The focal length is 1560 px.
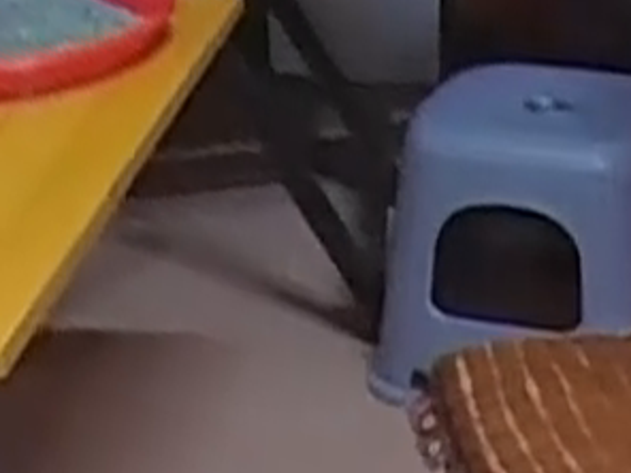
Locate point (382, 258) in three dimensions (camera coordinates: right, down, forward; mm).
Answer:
(77, 26, 1796)

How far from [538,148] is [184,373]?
50.8cm

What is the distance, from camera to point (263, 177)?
1.84 metres

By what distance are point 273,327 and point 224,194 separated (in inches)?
7.59

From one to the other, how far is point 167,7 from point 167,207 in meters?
0.77

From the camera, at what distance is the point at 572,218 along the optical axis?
1619 mm

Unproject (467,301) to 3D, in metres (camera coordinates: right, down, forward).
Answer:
(0.162, 0.069, 1.654)

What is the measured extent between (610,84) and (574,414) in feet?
2.27

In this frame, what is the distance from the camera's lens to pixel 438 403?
41.94 inches

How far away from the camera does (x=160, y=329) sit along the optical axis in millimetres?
1774

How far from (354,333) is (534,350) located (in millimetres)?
802

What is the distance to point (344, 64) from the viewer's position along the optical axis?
2155mm

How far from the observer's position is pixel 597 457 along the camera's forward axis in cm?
95.3

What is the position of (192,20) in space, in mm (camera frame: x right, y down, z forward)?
(-90, -161, 1189)

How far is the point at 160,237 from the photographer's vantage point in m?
2.00

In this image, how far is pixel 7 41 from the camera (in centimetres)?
112.1

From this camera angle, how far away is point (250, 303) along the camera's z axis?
5.875 ft
